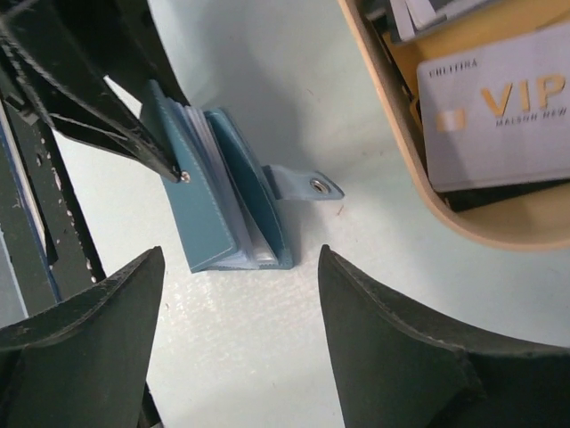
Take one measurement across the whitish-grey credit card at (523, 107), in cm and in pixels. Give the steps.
Real span ≈ 5.7 cm
Edge pixels: (516, 37), (532, 181)
Apparent span = √((532 - 516)² + (181 - 37)²) = 145 px
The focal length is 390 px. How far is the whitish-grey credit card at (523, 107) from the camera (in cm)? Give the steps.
Distance = focal length · real span / apparent span = 390 · 5.7 / 145 = 15.3 cm
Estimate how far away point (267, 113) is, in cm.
23.7
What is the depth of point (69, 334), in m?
0.072
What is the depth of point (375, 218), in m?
0.204
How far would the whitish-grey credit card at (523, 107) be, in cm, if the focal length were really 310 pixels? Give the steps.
Distance = focal length · real span / apparent span = 310 · 5.7 / 145 = 12.2 cm
